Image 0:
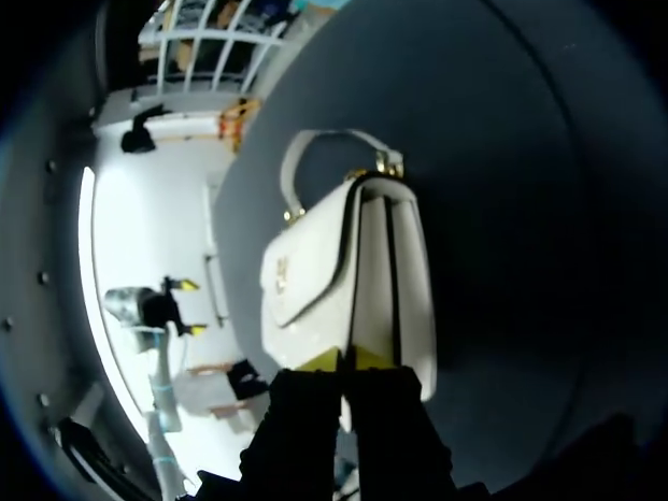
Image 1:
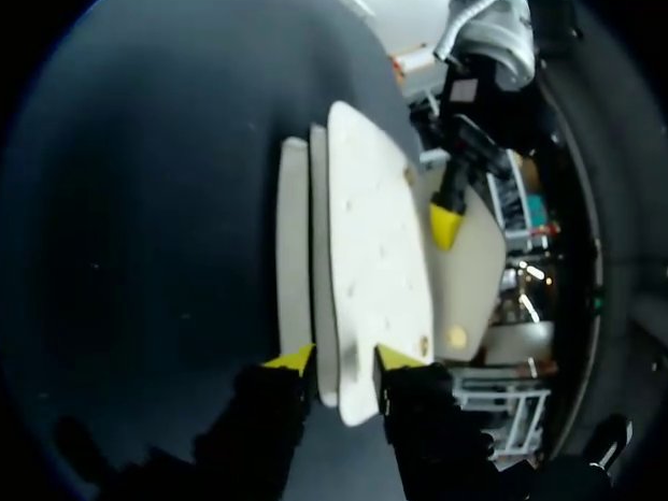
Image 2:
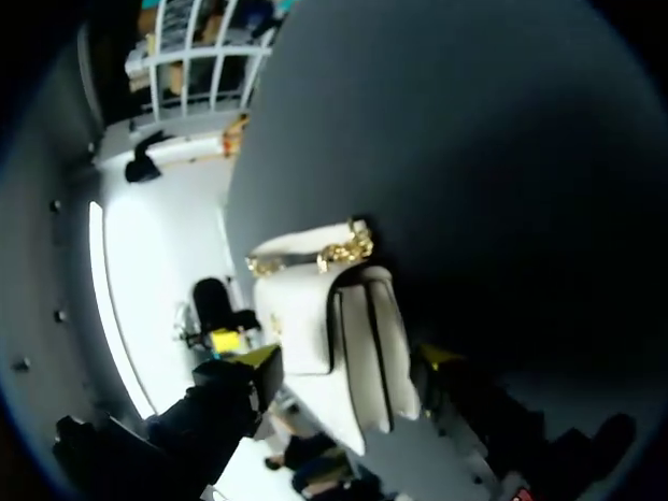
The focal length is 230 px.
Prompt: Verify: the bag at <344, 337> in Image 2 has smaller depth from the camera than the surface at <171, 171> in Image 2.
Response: Yes.

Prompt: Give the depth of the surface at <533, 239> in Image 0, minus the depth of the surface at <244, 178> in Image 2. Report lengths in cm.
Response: -34.2 centimetres.

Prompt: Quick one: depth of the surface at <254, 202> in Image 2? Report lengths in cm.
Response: 38.9 centimetres.

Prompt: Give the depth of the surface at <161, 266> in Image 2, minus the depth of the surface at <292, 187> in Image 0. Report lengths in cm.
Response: 176.4 centimetres.

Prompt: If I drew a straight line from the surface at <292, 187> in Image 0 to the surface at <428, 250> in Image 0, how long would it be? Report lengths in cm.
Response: 20.4 centimetres.

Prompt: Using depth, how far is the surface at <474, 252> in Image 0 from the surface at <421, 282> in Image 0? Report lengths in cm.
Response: 3.8 centimetres.

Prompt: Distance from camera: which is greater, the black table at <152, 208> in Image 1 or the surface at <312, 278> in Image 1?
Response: The surface at <312, 278> in Image 1.

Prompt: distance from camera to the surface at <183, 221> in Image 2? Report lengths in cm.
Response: 227.7 centimetres.

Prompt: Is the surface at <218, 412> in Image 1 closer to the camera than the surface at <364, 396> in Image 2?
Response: Yes.

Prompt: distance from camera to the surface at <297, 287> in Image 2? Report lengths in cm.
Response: 14.8 centimetres.

